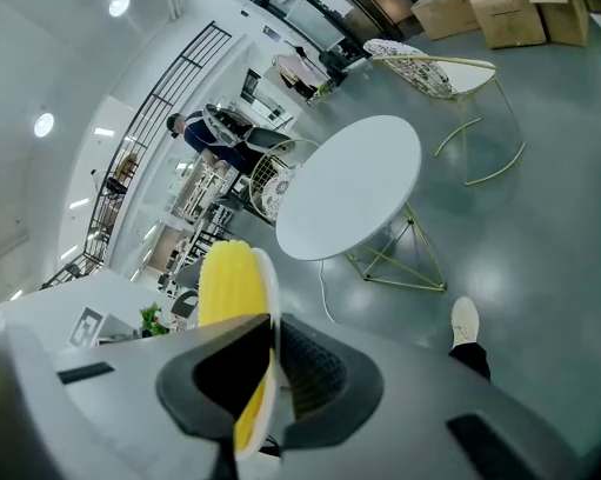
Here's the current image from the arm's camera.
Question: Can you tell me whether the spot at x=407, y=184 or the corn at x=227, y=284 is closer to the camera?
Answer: the corn at x=227, y=284

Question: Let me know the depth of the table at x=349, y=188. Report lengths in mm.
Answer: 427 millimetres

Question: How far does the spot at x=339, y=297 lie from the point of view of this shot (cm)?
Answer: 104.8 centimetres

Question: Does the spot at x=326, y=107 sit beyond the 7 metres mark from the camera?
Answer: no

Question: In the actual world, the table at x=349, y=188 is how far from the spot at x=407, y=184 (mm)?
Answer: 152 millimetres

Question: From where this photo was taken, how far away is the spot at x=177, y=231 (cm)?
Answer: 434.1 centimetres

